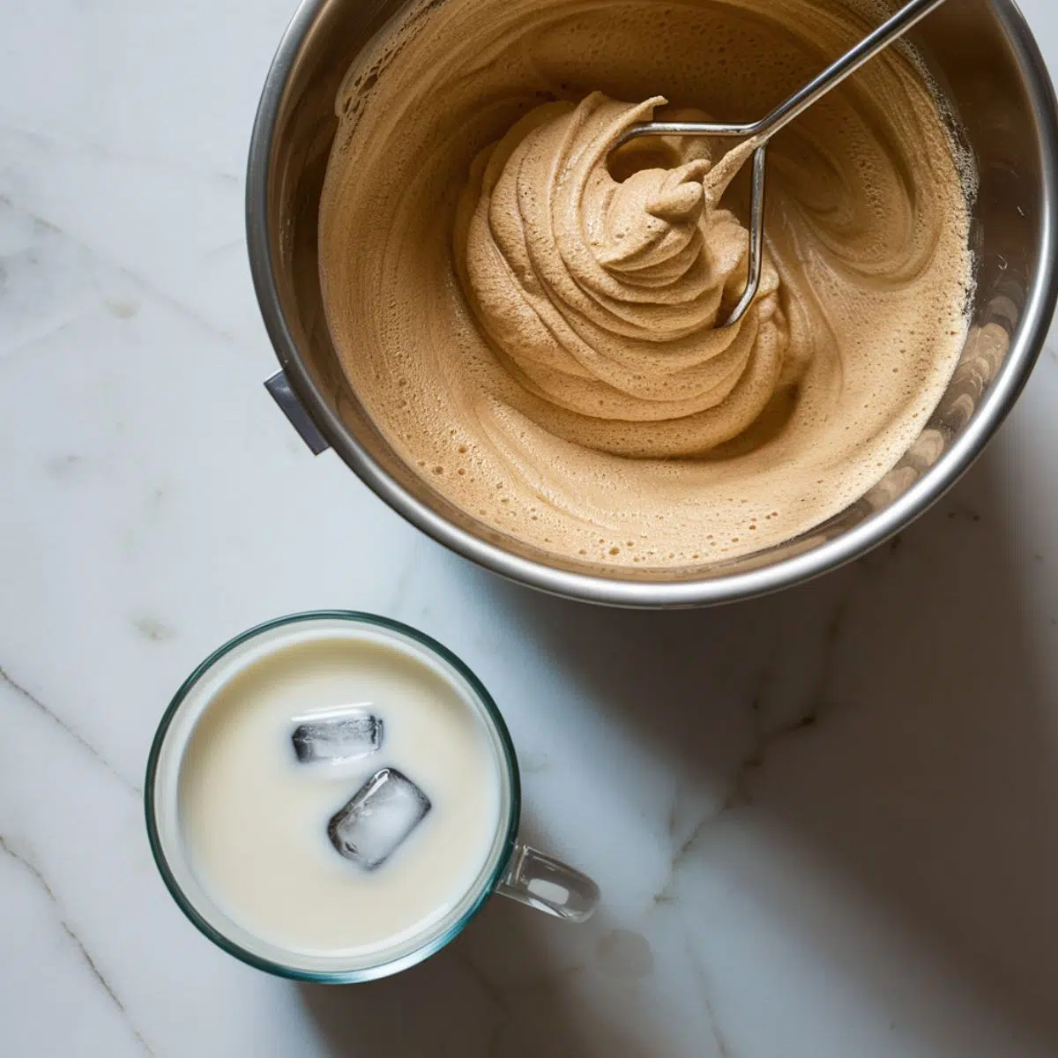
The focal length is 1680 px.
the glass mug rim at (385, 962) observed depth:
40 cm.
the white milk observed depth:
41 cm.
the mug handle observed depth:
41 cm.
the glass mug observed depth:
40 cm.
